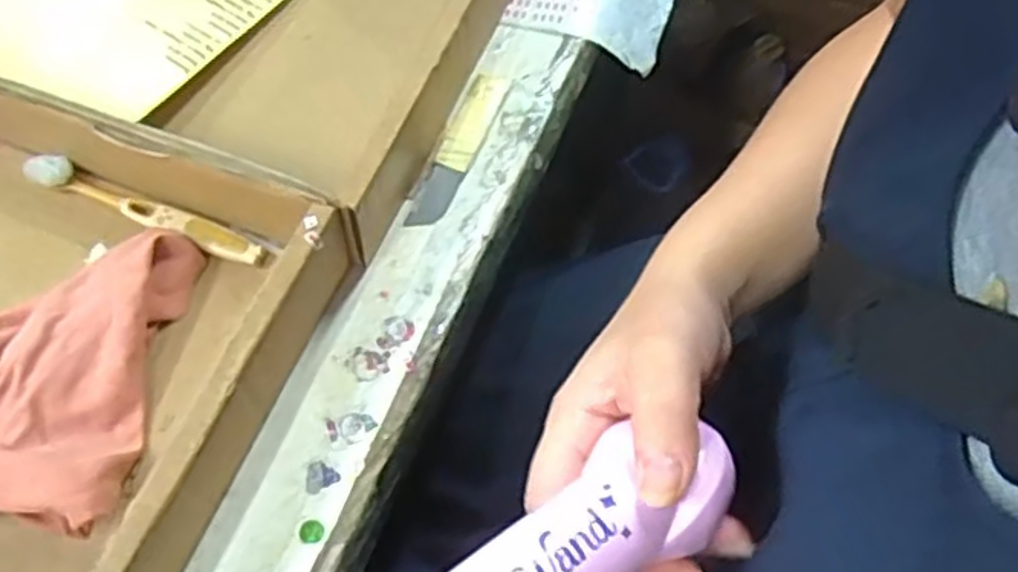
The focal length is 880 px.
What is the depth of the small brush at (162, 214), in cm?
44.8
